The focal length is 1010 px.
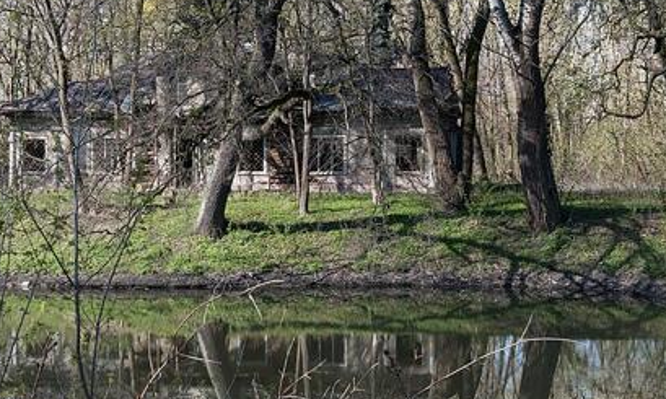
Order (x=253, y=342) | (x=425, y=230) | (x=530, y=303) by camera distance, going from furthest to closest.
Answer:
(x=425, y=230) → (x=530, y=303) → (x=253, y=342)

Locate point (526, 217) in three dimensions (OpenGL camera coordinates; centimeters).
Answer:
(400, -37, -2121)

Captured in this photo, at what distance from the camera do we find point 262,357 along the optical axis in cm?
1316

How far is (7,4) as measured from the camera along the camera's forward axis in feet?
85.8

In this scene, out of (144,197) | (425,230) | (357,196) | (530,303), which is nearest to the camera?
(144,197)

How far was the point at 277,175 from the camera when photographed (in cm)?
3159

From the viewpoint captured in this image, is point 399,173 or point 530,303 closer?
point 530,303

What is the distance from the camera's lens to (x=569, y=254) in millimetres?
19727

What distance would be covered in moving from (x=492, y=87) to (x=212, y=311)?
2305cm

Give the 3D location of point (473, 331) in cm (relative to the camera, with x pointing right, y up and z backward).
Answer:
(204, -192, -1495)

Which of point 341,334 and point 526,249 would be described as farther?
point 526,249

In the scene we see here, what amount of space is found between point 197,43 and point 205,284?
4.71 metres

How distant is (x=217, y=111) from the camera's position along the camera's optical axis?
59.9 ft

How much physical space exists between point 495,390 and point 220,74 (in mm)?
9162

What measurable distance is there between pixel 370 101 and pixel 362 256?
10.3ft

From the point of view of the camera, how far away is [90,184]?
651cm

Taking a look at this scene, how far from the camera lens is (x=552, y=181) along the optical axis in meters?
20.8

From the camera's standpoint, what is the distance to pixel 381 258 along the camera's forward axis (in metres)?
20.3

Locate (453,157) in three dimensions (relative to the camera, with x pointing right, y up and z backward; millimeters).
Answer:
(2746, 970, -23323)

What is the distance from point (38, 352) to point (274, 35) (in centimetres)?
876

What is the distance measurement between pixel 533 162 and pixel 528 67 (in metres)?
1.91

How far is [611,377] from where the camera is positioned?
11.5 m
